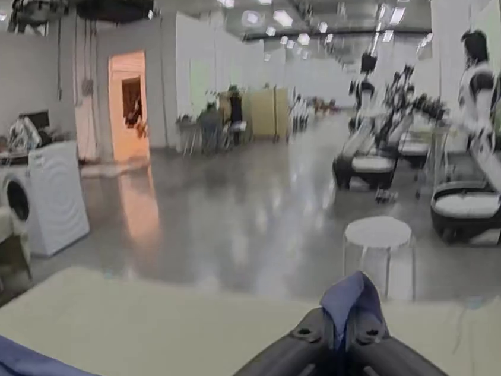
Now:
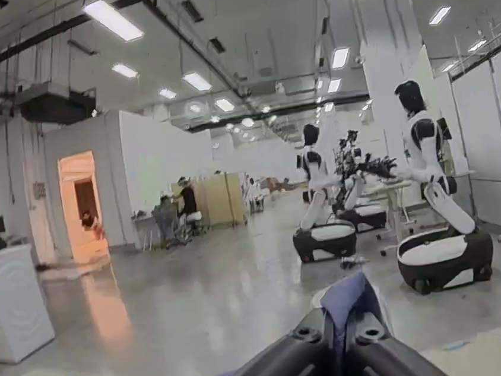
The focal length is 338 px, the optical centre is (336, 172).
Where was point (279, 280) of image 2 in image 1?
[310, 201]
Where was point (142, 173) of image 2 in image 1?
[192, 78]
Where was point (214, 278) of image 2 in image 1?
[249, 189]
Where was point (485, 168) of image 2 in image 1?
out of view
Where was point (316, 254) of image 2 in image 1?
[352, 182]
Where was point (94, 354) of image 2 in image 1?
[123, 253]
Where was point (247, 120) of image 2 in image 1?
[303, 37]
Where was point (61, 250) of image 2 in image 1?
[102, 147]
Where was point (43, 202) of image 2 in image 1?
[89, 98]
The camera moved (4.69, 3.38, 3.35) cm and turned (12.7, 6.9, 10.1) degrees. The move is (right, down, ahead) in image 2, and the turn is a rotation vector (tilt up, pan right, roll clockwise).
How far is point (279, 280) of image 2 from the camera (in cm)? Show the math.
Match in image 1: (310, 201)
Lens distortion: small
With the camera's turn undone = (310, 201) rotated by (-12.7, -6.9, -10.1) degrees = (279, 288)
Shift in y = 288 - 280 = 8 px, too small to triangulate
Depth by eye ~ 341.9 cm
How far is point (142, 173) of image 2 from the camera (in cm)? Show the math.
Match in image 1: (192, 78)
Lens distortion: too large to triangulate
Depth by eye ~ 691.9 cm
